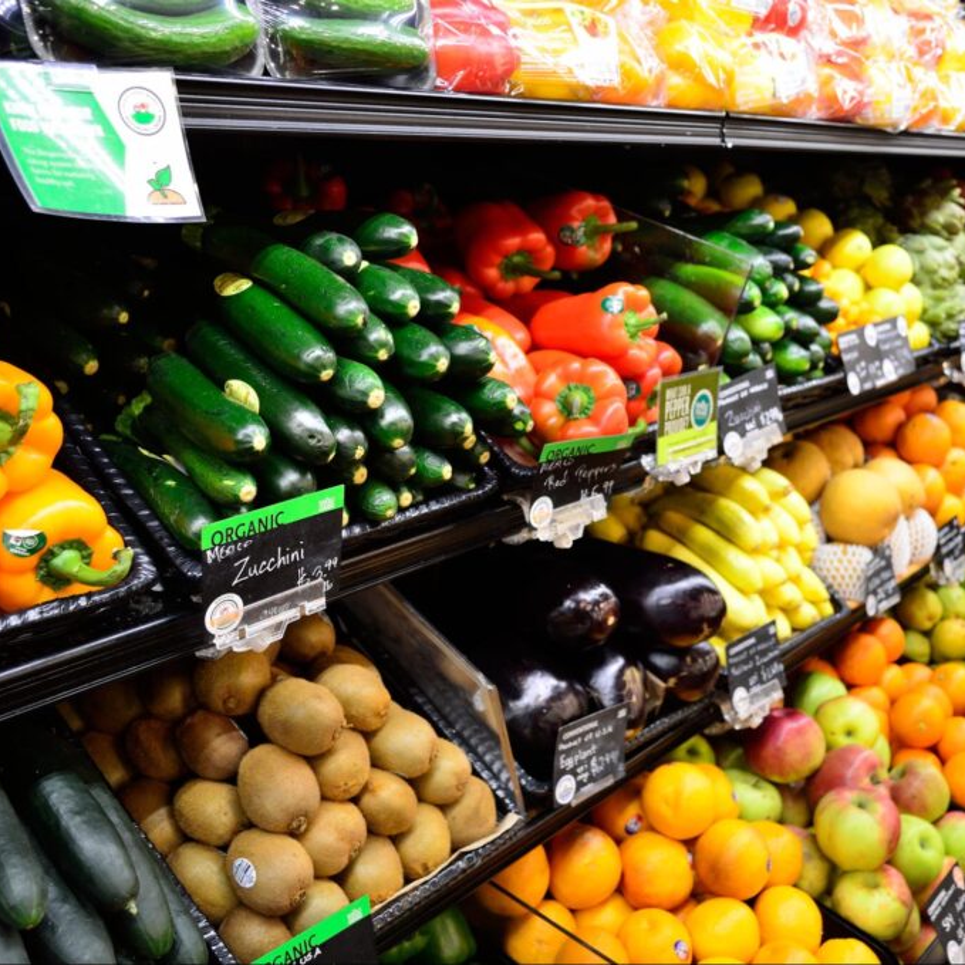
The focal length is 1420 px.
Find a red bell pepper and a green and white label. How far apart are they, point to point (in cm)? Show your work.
Red bell pepper: pixel (579, 228), depth: about 128.8 cm
Green and white label: pixel (91, 138), depth: about 73.8 cm
Gap in the image plane: about 28.5 cm
Depth gap = 128.8 - 73.8 = 55.0 cm
Straight-line distance = sqrt(gap in the image plane^2 + depth gap^2) = sqrt(28.5^2 + 55.0^2) = 61.9 cm
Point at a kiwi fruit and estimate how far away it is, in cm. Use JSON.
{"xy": [269, 870], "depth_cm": 92.0}
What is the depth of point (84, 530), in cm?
81.2
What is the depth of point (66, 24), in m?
0.772
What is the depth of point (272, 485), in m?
0.899
